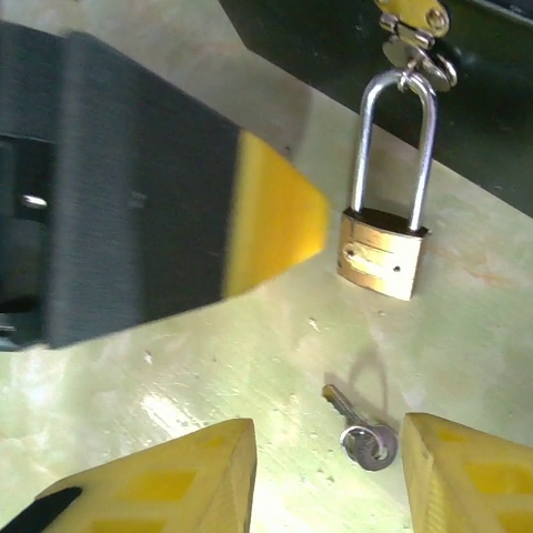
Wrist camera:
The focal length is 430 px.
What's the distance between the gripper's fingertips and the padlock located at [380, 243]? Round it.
0.07 metres
